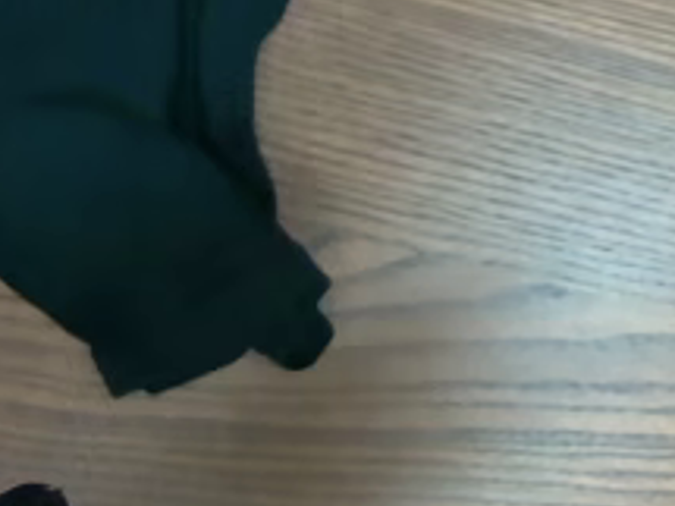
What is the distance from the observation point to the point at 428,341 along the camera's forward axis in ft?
1.234

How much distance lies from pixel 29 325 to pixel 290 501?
4.26 inches

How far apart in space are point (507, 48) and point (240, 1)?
97mm

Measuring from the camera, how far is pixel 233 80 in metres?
0.376

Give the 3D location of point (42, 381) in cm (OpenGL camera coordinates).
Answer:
(-9.7, -4.3, -38.5)

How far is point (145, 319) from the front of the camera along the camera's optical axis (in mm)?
366

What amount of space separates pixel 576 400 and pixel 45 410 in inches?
7.26

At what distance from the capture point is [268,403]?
1.245ft

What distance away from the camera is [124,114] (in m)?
0.361

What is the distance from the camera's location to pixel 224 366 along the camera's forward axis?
37.2cm

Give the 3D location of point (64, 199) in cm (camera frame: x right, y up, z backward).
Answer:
(-8.7, 1.8, -36.5)

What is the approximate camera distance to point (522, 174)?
375 mm

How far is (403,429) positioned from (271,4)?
16.0 centimetres

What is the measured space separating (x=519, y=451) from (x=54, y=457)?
160 millimetres

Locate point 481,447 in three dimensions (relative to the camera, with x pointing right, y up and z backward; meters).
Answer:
(0.053, -0.071, -0.374)

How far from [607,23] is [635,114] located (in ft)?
0.120

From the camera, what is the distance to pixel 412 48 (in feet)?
1.243

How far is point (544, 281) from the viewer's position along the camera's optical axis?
374mm
